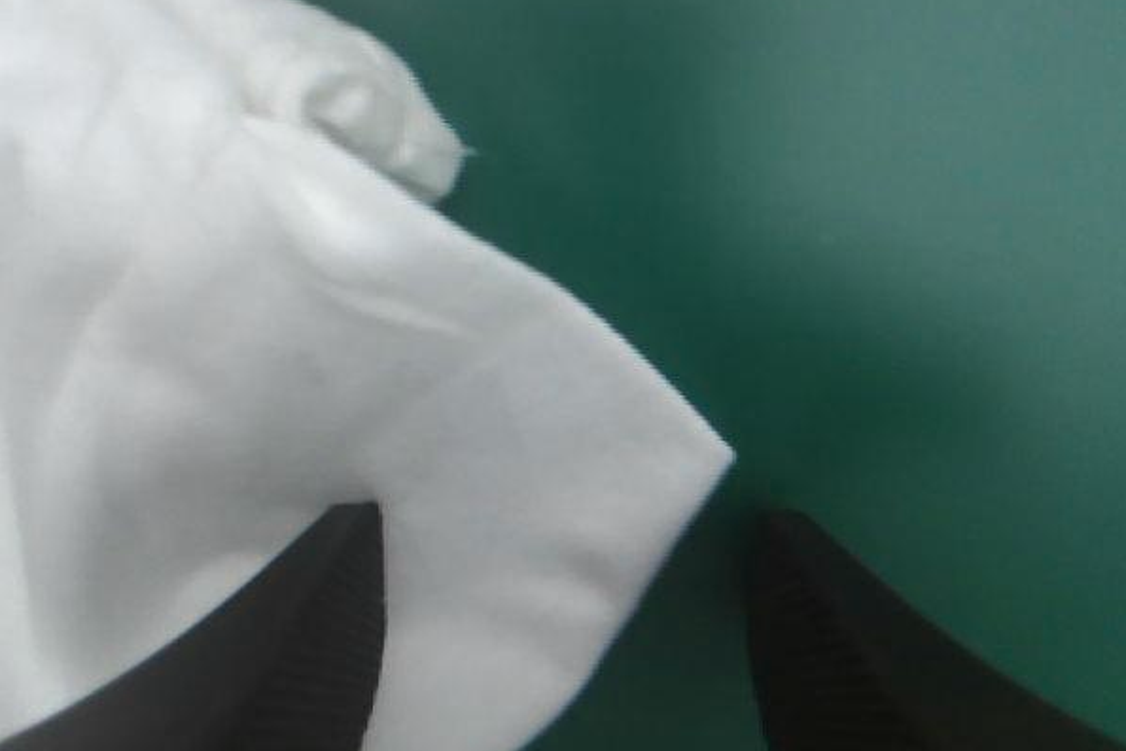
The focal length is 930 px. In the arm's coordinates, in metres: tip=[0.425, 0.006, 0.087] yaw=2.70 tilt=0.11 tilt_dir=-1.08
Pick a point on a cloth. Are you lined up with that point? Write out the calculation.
Cloth: at (224, 330)
Spot straight below the gripper: (568, 560)
Error right in the picture ~ -0.044 m
Error up in the picture ~ 0.031 m
Picture right, in the arm's axes = (cos(yaw), sin(yaw)) = (cos(2.70), sin(2.70)) = (-0.904, 0.427)
Picture up, in the arm's axes = (-sin(yaw), cos(yaw)) = (-0.427, -0.904)
Move = error right * picture right + error up * picture up = -0.044 * (-0.904, 0.427) + 0.031 * (-0.427, -0.904) = (0.027, -0.047) m
Target = tip + move = (0.425, 0.006) + (0.027, -0.047) = (0.452, -0.041) m
Length of the move = sqrt(0.027**2 + (-0.047)**2) = 0.054 m
Lined up (within 0.02 m)? 0.054 >= 0.02, so no
